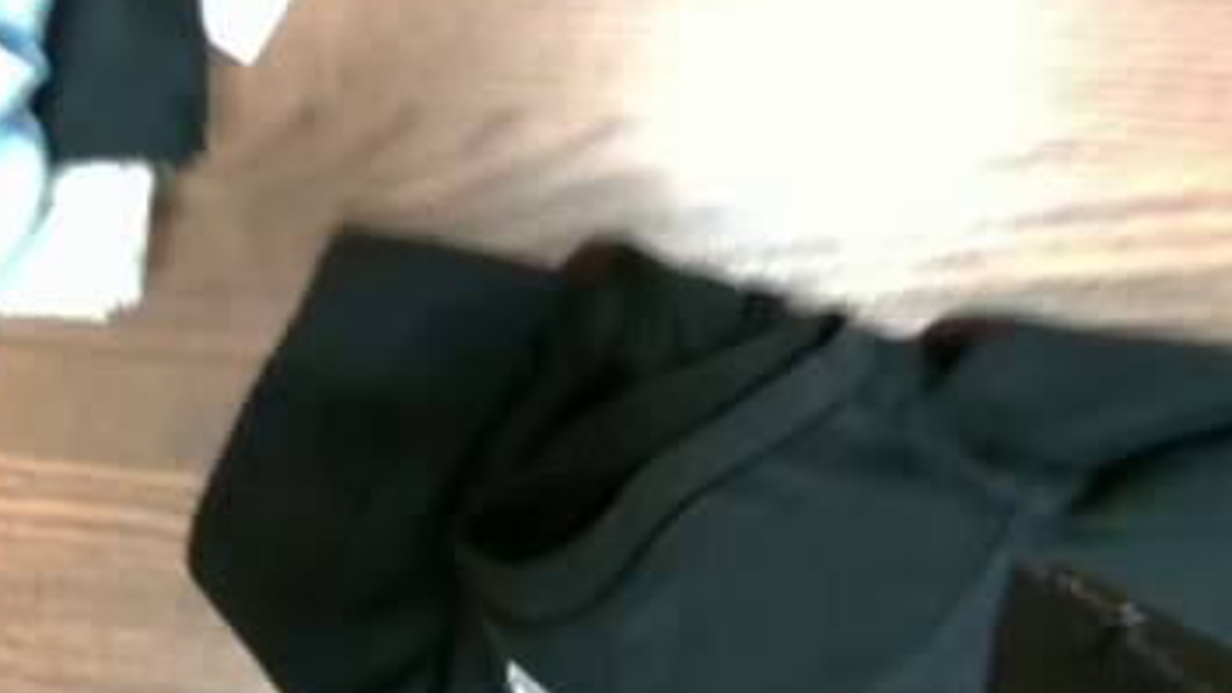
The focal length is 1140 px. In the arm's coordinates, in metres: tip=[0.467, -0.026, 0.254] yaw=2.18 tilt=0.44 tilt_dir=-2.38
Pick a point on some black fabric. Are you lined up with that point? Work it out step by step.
Black fabric: pixel (600, 488)
Where the gripper would land: (515, 285)
Gap right in the picture ~ 0.026 m
Gap up in the picture ~ -0.060 m
Picture right, in the arm's axes = (cos(yaw), sin(yaw)) = (cos(2.18), sin(2.18)) = (-0.572, 0.820)
Picture up, in the arm's axes = (-sin(yaw), cos(yaw)) = (-0.820, -0.572)
Move = gap right * picture right + gap up * picture up = 0.026 * (-0.572, 0.820) + (-0.060) * (-0.820, -0.572) = (0.034, 0.056) m
Goal = tip + move = (0.467, -0.026) + (0.034, 0.056) = (0.501, 0.030) m
Distance to move = sqrt(0.034**2 + 0.056**2) = 0.066 m
Lined up (within 0.02 m)? 0.066 >= 0.02, so no
